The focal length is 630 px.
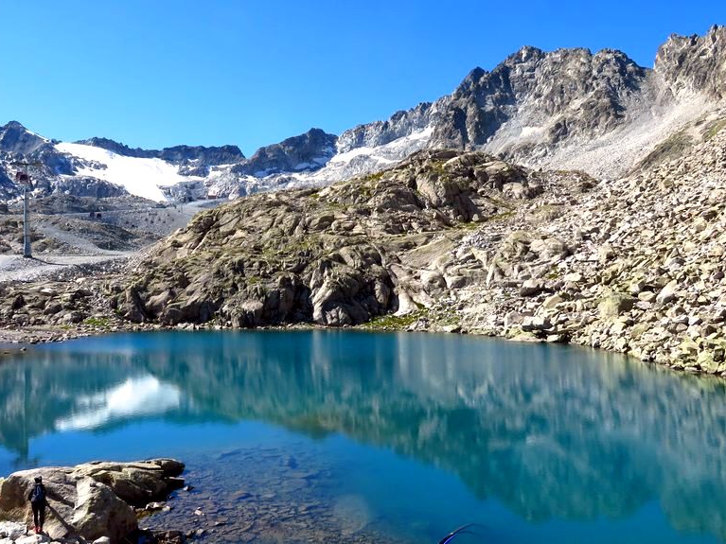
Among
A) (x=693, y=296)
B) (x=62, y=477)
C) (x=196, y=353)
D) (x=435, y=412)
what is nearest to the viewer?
(x=62, y=477)

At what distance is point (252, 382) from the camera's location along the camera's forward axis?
4436cm

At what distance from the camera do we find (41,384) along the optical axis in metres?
42.4

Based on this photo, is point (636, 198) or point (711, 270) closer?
point (711, 270)

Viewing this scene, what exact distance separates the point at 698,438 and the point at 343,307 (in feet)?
161

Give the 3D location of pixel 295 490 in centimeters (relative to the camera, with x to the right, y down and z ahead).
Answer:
(-240, 776, 2214)

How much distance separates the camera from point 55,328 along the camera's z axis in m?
71.1

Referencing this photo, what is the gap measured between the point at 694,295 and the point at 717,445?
69.3 ft

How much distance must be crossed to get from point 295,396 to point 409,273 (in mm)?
40037

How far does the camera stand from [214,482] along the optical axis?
74.9 ft

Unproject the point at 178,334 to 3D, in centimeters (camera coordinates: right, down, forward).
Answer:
(-2141, 725, 7145)

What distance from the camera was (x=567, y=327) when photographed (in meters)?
55.0

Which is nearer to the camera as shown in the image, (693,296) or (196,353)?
(693,296)

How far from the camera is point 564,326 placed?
55.4 m

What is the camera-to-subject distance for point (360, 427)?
31226 millimetres

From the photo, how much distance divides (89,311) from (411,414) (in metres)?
57.3

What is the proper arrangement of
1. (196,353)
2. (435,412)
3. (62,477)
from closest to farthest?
1. (62,477)
2. (435,412)
3. (196,353)

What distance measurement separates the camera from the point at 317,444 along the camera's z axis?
28.2 m

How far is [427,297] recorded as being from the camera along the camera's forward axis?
72.9 m

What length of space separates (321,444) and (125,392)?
18.6 meters

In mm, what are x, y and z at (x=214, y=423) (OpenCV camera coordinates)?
(-7906, 8051, 32868)

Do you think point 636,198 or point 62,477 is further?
point 636,198

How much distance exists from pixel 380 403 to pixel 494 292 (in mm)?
32820
